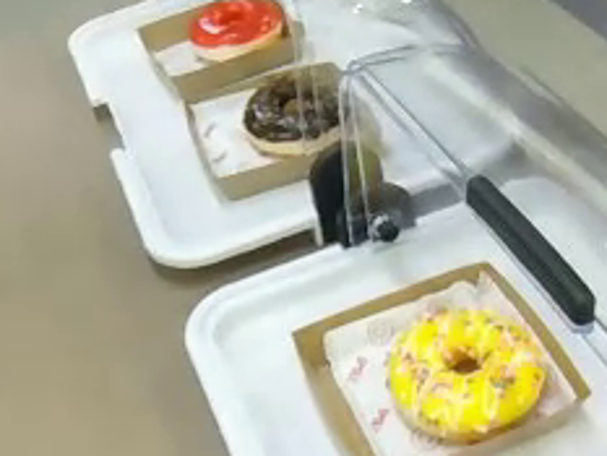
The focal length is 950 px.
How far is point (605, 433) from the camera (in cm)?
51.7
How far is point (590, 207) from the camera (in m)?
0.397
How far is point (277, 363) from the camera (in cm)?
61.9
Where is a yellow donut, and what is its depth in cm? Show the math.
Pixel: (470, 371)
Opposite edges: (389, 376), (545, 376)
Size in pixels = 545 - 389 = 156 px
True size ≈ 9.4 cm
Distance from the camera = focal length * true size / size in pixels = 950 * 9.4 / 156 = 57.2 cm
